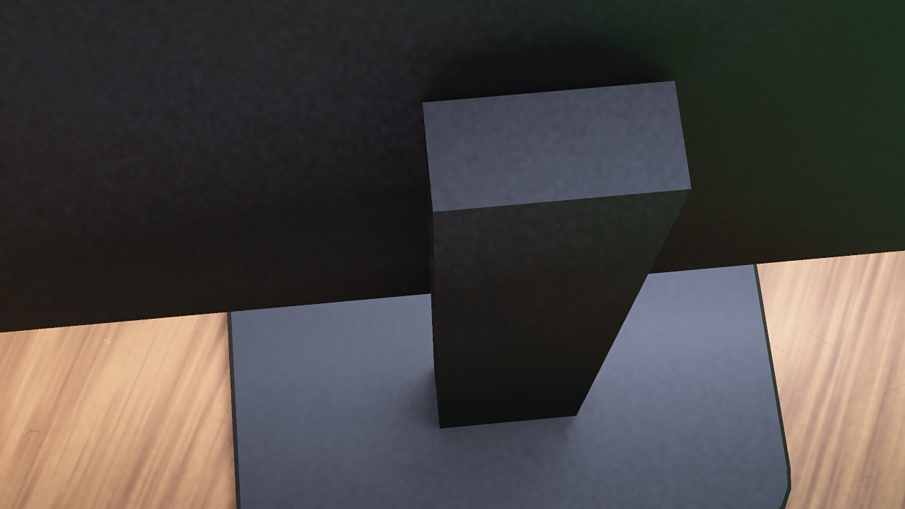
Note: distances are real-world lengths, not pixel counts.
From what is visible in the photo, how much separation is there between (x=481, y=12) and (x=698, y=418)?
322 millimetres

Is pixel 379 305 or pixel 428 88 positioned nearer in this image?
pixel 428 88

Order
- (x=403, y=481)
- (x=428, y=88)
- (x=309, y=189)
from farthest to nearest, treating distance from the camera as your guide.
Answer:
(x=403, y=481)
(x=309, y=189)
(x=428, y=88)

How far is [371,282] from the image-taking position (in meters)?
0.432

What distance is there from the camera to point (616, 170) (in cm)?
29.2

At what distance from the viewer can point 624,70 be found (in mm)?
294

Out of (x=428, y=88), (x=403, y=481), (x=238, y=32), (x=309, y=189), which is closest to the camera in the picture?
(x=238, y=32)

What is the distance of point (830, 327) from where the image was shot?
57.0cm

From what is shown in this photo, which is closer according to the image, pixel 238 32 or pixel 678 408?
pixel 238 32

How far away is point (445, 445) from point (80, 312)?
0.171 meters

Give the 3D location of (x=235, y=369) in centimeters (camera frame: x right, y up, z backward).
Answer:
(-8.8, -4.6, -55.4)

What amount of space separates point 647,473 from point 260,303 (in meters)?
0.185

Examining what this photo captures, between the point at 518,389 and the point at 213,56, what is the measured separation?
0.797ft

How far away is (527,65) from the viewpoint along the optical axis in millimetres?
286

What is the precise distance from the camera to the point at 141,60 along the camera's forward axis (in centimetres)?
26.7

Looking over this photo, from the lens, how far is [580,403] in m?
0.523

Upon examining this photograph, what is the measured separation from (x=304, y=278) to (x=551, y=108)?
0.147 metres

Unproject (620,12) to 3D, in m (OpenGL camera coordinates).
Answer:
(0.033, 0.047, -0.267)

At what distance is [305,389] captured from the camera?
0.552 meters

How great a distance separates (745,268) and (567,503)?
123 mm

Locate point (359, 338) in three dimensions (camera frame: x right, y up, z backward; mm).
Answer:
(-38, -34, -558)

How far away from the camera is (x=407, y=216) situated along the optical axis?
0.374m
